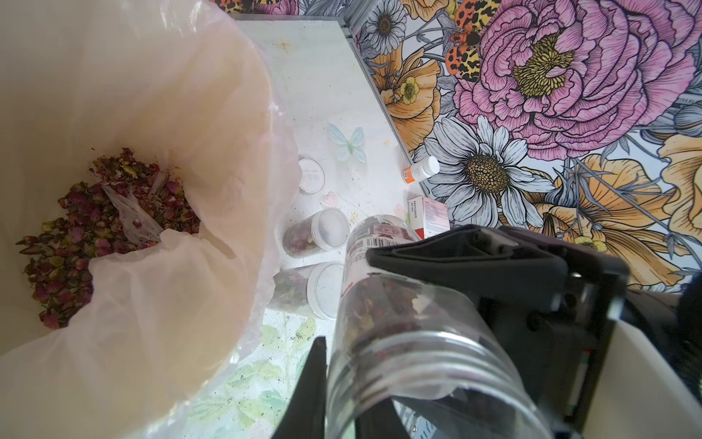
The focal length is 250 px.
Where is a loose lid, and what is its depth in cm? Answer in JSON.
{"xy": [310, 176], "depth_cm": 46.7}
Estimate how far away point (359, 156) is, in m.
0.567
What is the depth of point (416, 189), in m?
0.655
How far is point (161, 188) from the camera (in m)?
0.298
